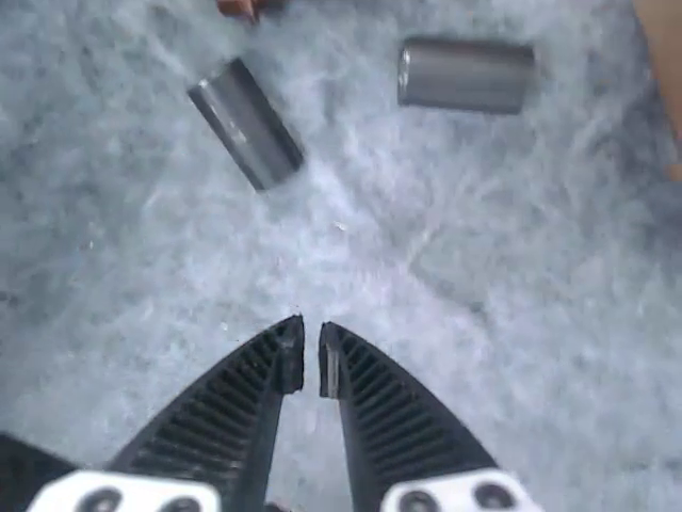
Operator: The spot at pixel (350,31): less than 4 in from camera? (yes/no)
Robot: No
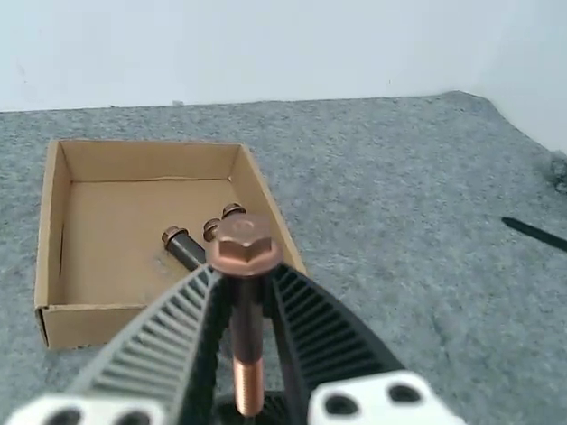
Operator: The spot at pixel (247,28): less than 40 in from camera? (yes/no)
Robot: Yes
